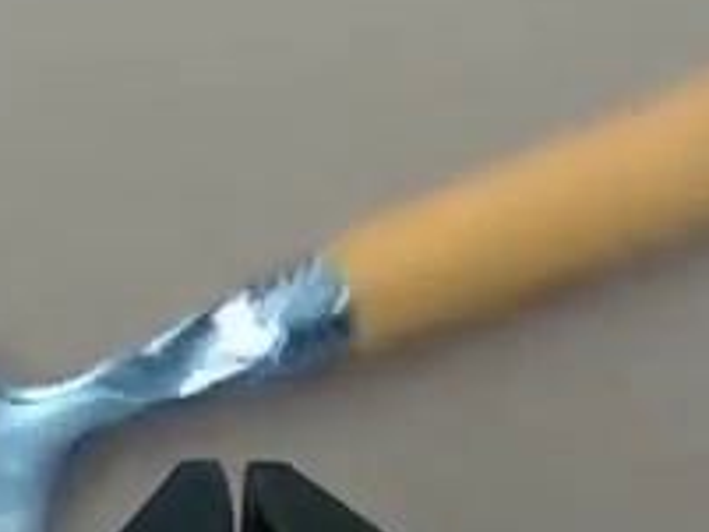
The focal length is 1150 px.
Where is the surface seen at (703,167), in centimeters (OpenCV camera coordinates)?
(4.0, -1.1, 14.4)

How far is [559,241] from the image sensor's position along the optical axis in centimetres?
13.9

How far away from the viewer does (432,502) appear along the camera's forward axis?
0.442 feet

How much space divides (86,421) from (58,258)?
22mm

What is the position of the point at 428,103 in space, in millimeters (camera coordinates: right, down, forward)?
(9, -21, 151)

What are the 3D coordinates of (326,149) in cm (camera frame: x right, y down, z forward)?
(-0.4, -1.5, 14.7)

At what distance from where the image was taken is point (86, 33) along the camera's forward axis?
14.6cm

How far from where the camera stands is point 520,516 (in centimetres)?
13.7

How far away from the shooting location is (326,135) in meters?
0.148

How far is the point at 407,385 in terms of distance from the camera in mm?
138

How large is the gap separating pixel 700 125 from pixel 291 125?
4.8cm

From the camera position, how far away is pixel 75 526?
0.124m

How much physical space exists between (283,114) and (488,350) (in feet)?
0.128

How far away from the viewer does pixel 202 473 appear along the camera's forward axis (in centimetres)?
10.1

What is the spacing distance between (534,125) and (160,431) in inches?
2.45

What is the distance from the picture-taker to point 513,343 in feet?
0.468

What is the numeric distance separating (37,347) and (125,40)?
4.3cm
